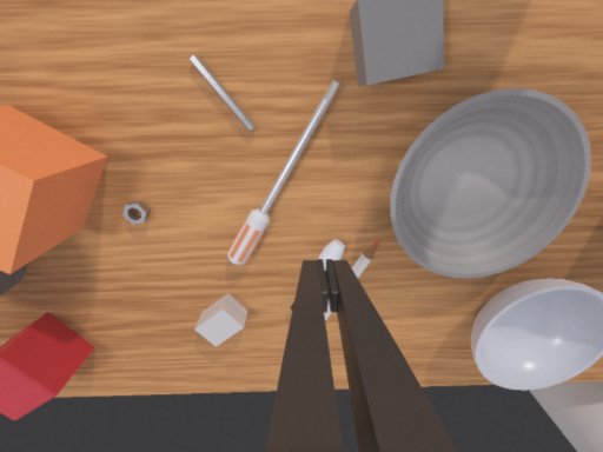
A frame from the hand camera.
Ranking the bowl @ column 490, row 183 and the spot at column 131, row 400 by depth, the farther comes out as the spot at column 131, row 400.
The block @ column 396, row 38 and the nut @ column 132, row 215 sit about 0.179 meters from each other.
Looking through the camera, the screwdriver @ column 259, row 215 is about 0.183 meters away.
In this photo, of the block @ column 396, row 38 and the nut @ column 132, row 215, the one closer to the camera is the block.
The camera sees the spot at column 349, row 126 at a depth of 0.174 meters.
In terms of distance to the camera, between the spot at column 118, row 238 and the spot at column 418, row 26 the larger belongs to the spot at column 118, row 238.
